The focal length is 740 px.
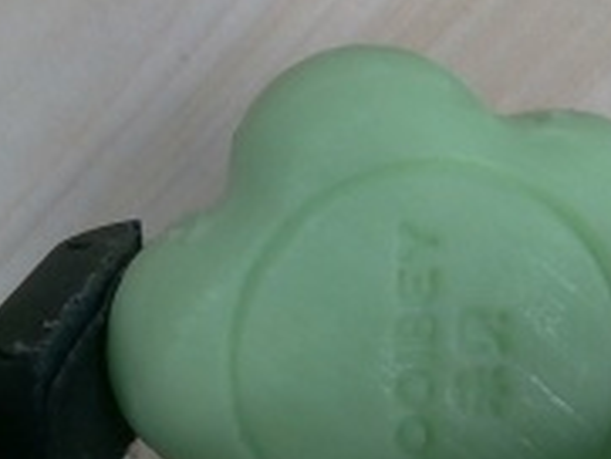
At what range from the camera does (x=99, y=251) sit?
0.284 feet

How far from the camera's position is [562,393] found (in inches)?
2.78

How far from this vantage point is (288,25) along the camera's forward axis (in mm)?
155

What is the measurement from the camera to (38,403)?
6.7cm

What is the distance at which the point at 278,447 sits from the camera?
0.072m

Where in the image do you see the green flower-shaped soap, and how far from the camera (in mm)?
(410, 366), 70 mm

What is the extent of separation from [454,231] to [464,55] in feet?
0.318

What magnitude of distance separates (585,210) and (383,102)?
0.022 m

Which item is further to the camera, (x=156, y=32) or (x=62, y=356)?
(x=156, y=32)

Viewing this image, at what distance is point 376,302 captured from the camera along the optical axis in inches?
2.74

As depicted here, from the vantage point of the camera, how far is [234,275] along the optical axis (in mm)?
71

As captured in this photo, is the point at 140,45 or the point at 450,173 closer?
the point at 450,173

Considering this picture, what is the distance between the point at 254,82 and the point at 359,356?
0.315ft

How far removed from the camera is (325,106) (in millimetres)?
71

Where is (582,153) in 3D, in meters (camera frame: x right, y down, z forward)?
(0.028, -0.008, 0.073)

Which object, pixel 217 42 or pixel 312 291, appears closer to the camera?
pixel 312 291

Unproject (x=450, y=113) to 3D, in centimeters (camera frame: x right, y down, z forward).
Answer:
(1.4, -1.1, 7.2)

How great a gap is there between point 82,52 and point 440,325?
113 millimetres
